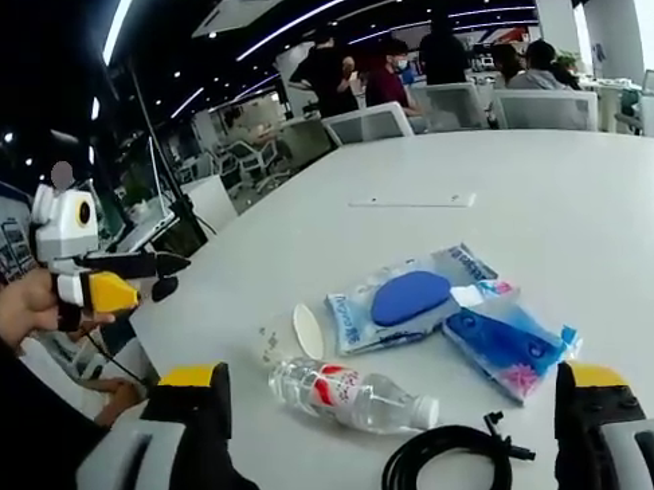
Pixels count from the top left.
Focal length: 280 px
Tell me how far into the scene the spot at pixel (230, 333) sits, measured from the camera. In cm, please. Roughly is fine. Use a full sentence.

The camera sees the spot at pixel (230, 333) at a depth of 47 centimeters.

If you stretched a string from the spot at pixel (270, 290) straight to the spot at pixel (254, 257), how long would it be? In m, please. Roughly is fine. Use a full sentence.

The straight-line distance between the spot at pixel (270, 290) and the spot at pixel (254, 257) is 0.18 meters.

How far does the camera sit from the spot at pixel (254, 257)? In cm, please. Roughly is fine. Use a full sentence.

The depth of the spot at pixel (254, 257) is 69 centimeters.

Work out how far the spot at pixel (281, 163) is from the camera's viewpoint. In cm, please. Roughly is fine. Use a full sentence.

The distance between the lens and the spot at pixel (281, 163) is 425 centimeters.

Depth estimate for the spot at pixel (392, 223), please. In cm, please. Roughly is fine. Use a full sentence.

Along the camera's viewing axis, the spot at pixel (392, 223) is 59 centimeters out.

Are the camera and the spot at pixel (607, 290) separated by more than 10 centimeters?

Yes.

